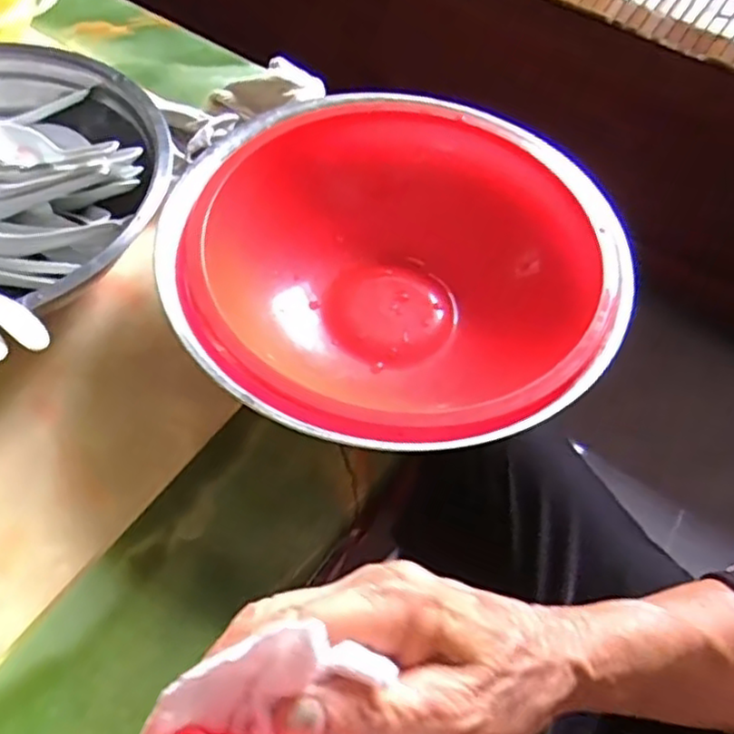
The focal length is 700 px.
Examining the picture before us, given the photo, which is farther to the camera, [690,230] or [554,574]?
[690,230]

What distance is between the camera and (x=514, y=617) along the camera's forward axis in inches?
9.91

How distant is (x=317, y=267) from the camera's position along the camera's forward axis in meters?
0.481

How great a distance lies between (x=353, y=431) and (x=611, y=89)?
78.2cm

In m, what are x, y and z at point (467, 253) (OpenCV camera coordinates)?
(0.069, -0.078, 0.478)

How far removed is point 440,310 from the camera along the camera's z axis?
0.481 meters

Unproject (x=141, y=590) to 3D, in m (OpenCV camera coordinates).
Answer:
(-0.119, 0.117, 0.370)

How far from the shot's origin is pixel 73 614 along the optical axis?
1.198ft

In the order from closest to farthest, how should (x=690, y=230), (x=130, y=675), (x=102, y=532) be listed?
(x=130, y=675) < (x=102, y=532) < (x=690, y=230)

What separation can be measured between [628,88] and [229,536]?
772 mm

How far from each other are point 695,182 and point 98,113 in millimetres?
745

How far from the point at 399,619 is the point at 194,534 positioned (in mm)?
190

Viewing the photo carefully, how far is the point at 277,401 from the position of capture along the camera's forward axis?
35.8 centimetres

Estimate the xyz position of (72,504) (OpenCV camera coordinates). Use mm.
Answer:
(-167, 77, 395)

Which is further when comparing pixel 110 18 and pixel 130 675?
pixel 110 18

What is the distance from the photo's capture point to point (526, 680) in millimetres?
236

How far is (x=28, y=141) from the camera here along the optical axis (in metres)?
0.481

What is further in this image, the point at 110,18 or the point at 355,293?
the point at 110,18

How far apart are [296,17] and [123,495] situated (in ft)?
3.416

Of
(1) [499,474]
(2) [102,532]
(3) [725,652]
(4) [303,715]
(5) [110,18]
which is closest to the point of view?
(4) [303,715]

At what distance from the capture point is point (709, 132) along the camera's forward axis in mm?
855

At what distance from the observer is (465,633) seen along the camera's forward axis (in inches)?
9.17

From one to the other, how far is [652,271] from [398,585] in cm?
89.4
